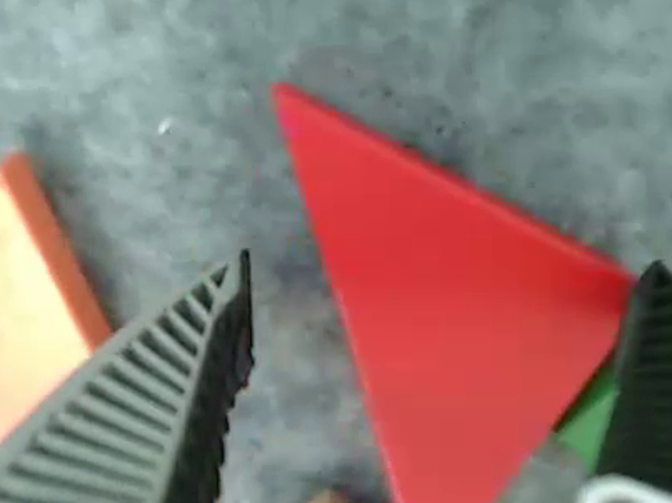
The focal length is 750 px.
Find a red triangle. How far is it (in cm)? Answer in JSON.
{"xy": [482, 318], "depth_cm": 11.8}
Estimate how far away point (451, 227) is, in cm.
11.3
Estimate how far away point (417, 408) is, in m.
0.123
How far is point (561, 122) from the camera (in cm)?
11.7
